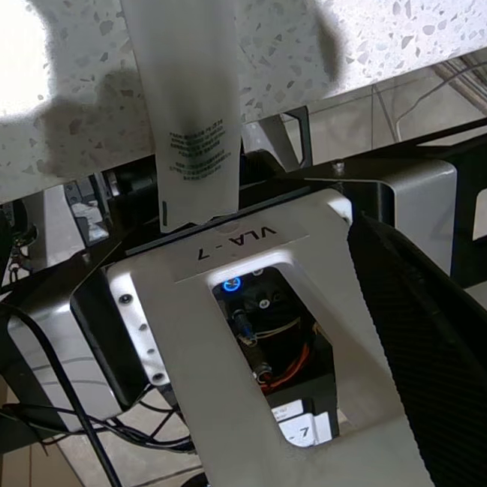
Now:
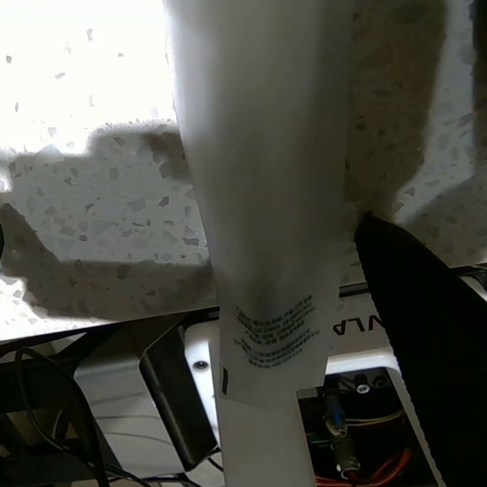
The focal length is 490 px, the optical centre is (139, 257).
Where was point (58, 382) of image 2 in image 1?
out of view
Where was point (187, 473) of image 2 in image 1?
[121, 415]
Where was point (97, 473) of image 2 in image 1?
[39, 431]
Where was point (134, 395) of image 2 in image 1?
[69, 337]
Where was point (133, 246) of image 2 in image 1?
[82, 101]
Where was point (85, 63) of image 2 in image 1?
out of view
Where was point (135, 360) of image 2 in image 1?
[66, 303]
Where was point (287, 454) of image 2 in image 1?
[214, 335]
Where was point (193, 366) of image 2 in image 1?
[119, 300]
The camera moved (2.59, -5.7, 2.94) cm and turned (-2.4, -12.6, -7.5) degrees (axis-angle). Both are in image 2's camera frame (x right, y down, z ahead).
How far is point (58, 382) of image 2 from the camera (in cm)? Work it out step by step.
In image 1: out of view, so can't triangulate
Depth by eye ≈ 36.9 cm
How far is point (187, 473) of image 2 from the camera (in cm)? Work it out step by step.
In image 1: (121, 415)
Lens distortion: small
Without the rotation = (121, 415) rotated by (2.4, 12.6, 7.5) degrees = (210, 398)
Parallax in y = 398 - 473 = -75 px
Pixels from centre = 398 - 257 = 141 px
Depth = (focal length × move down - pixels from centre × move ahead) / parallax = (490 × (-5.7) - 141 × 2.94) / (-75) = (-2793 - 414.54) / (-75) = -3207.54 / (-75) = 42.8 cm
